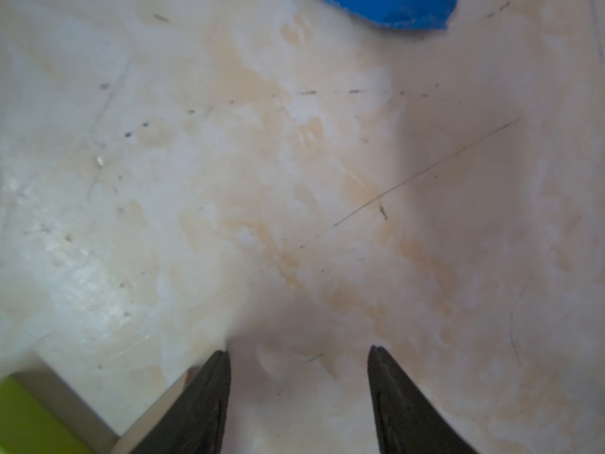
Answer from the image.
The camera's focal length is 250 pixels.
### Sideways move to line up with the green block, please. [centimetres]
left: 8.9 cm

